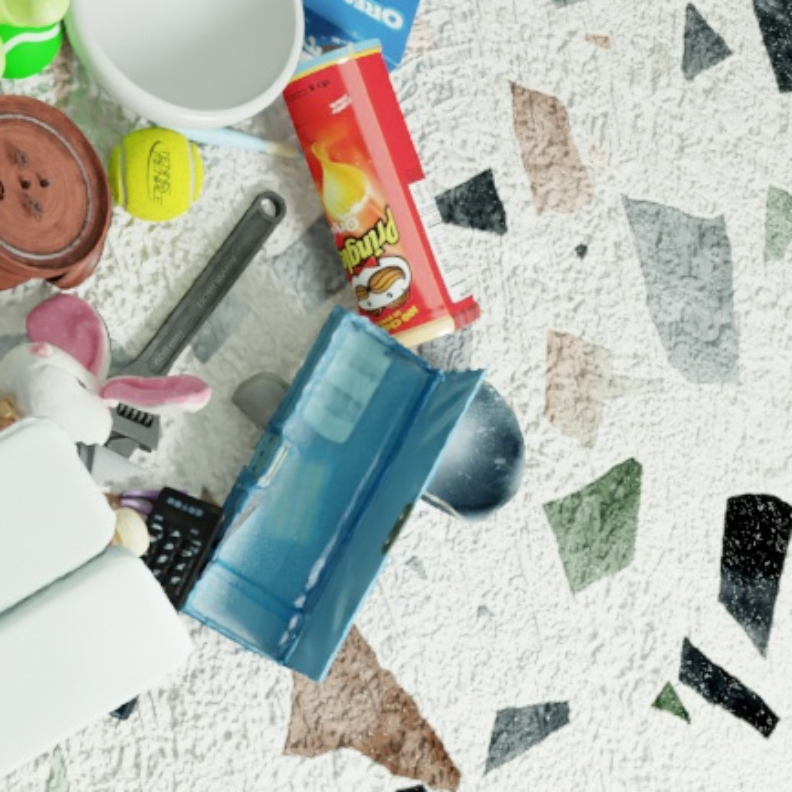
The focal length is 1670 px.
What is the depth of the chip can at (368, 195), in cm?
120.8
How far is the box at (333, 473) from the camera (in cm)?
108.2
